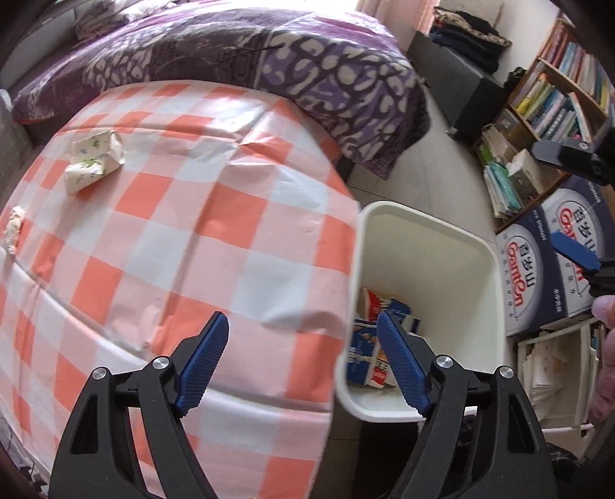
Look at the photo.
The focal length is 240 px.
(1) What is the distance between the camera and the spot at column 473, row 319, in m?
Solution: 0.263
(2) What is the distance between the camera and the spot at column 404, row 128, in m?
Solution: 0.386
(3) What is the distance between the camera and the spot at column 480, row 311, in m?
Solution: 0.253
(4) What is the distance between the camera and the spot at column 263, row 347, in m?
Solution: 0.168
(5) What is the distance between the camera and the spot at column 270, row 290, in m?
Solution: 0.188
